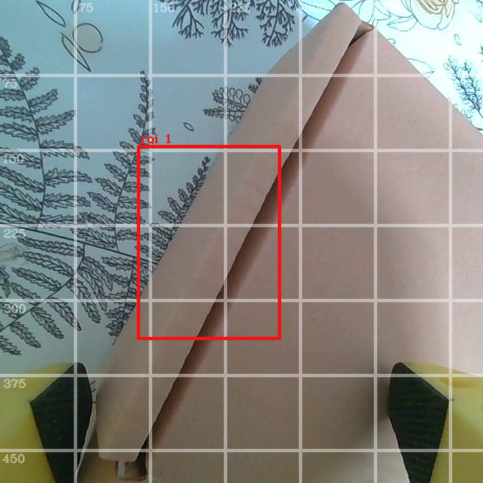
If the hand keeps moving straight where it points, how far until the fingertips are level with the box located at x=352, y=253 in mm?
That'd be 8 millimetres.

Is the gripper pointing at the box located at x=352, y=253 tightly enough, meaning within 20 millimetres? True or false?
False

